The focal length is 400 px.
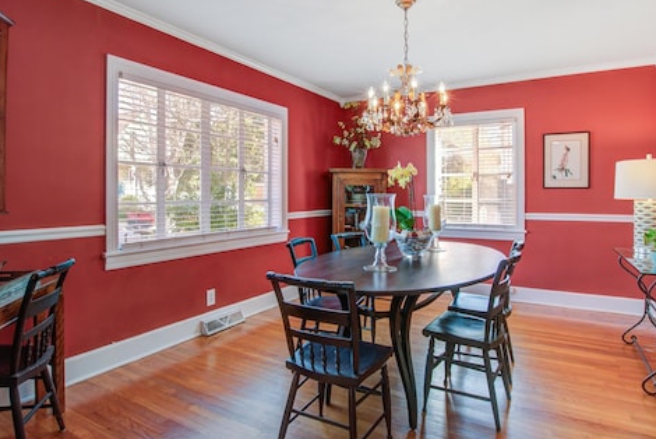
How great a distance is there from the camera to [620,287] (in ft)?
13.0

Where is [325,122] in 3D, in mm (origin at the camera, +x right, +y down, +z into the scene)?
(-25, -1255, 5033)

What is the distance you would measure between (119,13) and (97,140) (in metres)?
0.93

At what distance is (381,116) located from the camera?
275cm

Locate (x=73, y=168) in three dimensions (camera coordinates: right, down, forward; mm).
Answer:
(-1635, -333, 2559)

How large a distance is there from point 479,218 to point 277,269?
7.82 ft

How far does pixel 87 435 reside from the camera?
2.11 meters

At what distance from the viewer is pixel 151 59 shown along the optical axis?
2.96 metres

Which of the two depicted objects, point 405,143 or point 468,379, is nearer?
point 468,379

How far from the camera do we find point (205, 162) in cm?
343

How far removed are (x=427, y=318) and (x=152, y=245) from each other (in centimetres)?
253

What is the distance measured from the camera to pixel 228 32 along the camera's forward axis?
125 inches

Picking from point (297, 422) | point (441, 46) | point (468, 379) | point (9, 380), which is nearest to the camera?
point (9, 380)

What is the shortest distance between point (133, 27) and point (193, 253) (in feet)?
5.87

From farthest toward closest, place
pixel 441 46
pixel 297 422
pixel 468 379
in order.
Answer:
1. pixel 441 46
2. pixel 468 379
3. pixel 297 422

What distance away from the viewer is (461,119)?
4.60 meters

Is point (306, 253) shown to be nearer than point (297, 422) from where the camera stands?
No

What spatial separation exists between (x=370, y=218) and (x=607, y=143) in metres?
3.16

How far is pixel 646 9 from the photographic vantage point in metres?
2.72

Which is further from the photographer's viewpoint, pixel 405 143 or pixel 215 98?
pixel 405 143

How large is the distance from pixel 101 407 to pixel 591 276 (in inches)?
172

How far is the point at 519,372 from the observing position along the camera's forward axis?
107 inches

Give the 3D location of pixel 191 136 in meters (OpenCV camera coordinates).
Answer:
(-1.14, -0.70, 3.30)
